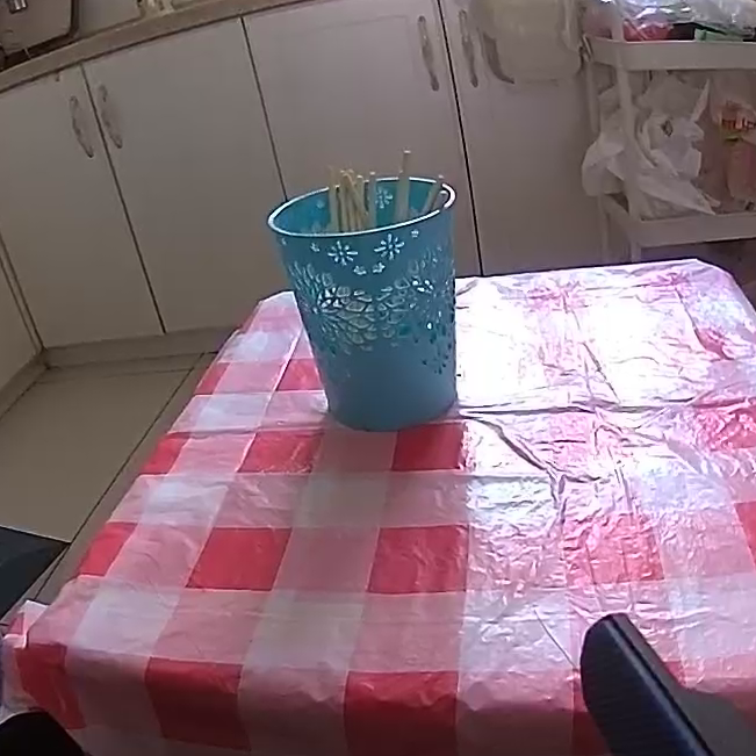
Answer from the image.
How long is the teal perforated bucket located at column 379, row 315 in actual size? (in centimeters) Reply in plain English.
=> The longest side of the teal perforated bucket located at column 379, row 315 is approximately 20.0 centimeters.
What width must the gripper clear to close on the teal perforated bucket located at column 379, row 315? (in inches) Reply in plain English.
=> The breadth of the teal perforated bucket located at column 379, row 315 is about 4.4 inches.
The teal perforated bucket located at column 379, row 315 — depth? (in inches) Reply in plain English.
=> The estimated depth of the teal perforated bucket located at column 379, row 315 from the camera is 18.3 inches.
